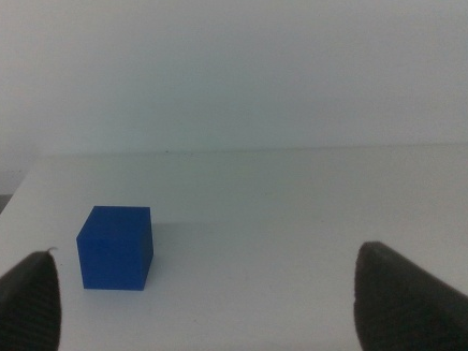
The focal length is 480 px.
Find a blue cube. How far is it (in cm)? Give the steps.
Location: (116, 234)
Edges: (113, 289), (116, 206)
Size in pixels = sqrt((116 - 113)**2 + (289 - 206)**2) = 83 px
Physical size ~ 6.9 cm
Depth = focal length * physical size / size in pixels = 480 * 6.9 / 83 = 39.9 cm
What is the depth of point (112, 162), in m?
0.63
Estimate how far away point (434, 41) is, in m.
0.58
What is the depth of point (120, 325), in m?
0.37
